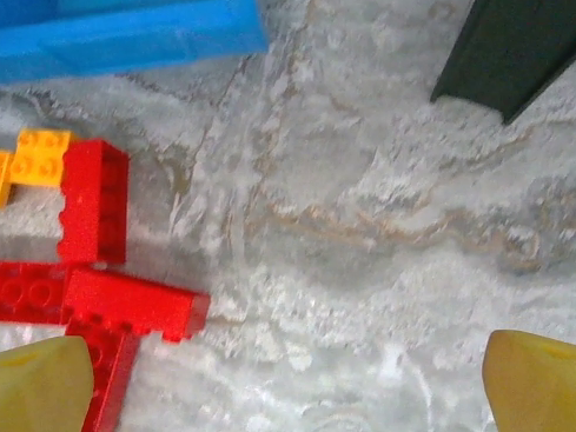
### the long red lego seen at (x=97, y=170), width
Tell me briefly.
About 3.3cm.

### Find the distance between the yellow brick seen at (x=37, y=165) and the camera. Tell me briefly.
25.5cm from the camera.

### Sanity check: how long is the long red lego seen at (x=97, y=170) really? Tell me briefly.
Approximately 6.3cm.

